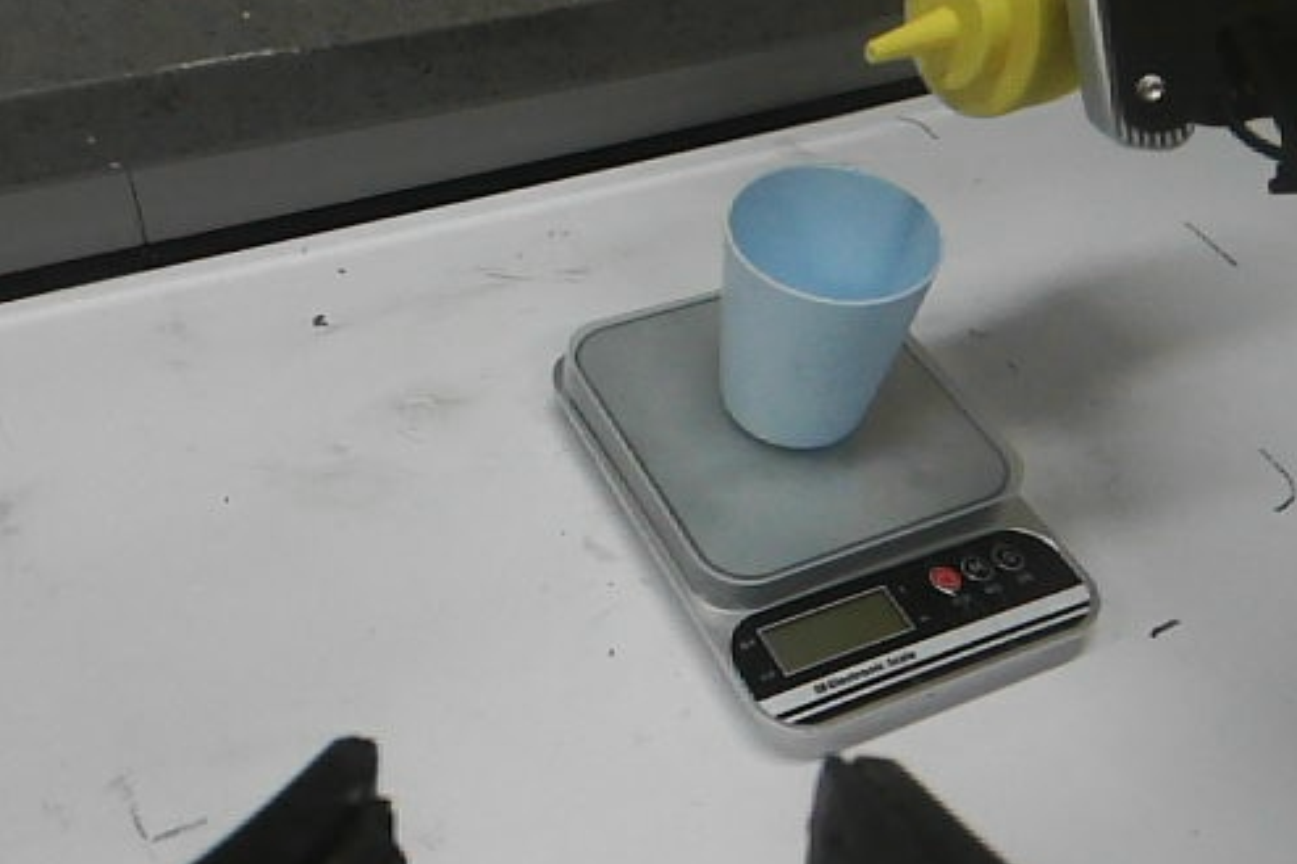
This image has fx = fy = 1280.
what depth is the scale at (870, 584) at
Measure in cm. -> approximately 46.9 cm
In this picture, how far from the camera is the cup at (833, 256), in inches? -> approximately 18.7 in
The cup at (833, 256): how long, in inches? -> approximately 3.9 in
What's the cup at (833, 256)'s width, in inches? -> approximately 2.5 in
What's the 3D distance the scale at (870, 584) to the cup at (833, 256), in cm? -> approximately 12.2 cm
